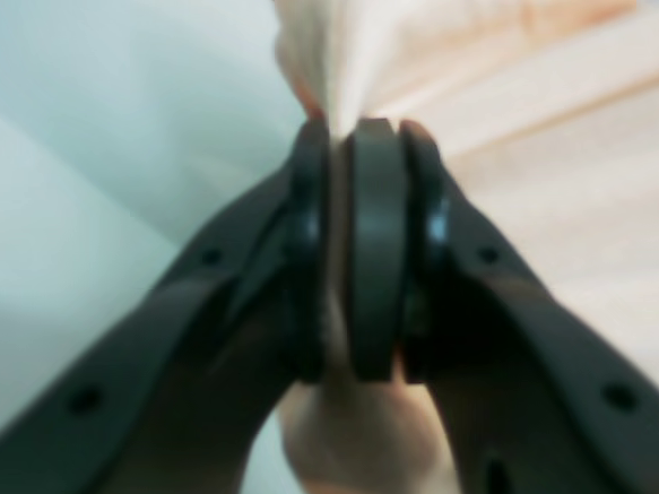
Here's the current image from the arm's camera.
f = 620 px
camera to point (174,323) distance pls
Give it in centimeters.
7.3 cm.
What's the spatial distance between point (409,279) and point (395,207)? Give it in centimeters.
1.2 cm.
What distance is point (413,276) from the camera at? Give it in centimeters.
9.6 cm.
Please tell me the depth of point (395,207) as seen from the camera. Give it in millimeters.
92 mm.
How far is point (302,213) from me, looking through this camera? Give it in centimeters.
9.2 cm.
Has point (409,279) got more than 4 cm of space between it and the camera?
Yes.
